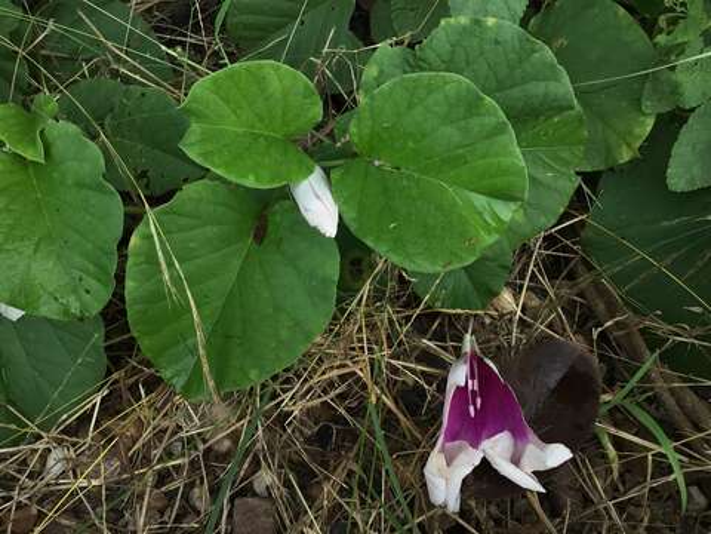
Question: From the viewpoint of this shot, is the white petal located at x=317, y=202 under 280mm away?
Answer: Nope.

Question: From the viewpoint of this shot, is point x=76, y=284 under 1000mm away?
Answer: Yep.

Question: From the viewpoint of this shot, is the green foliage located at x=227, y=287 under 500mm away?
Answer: Nope.

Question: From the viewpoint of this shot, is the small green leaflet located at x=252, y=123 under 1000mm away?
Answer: Yep.

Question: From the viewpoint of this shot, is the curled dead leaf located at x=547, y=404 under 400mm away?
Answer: Nope.

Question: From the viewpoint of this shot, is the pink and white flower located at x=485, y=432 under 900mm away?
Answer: Yep.

